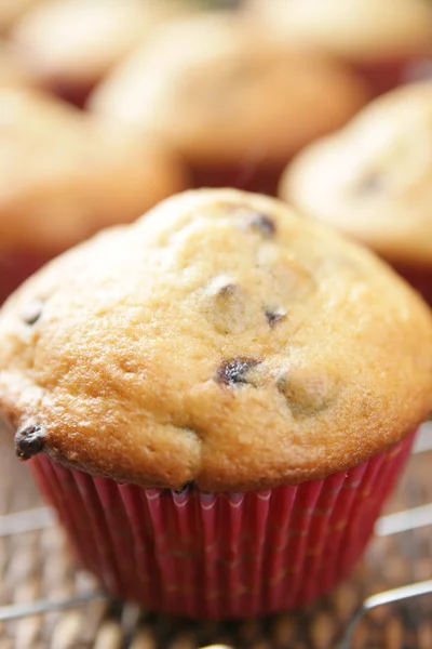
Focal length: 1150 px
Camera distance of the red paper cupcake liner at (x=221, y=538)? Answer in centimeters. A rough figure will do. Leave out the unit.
21
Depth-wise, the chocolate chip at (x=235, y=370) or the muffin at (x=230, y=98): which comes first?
chocolate chip
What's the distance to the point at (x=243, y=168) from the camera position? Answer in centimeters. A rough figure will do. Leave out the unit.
34
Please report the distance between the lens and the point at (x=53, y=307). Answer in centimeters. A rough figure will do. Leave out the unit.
21
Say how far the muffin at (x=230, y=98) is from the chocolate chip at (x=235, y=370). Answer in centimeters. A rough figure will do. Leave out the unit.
17
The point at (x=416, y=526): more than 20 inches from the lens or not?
nope
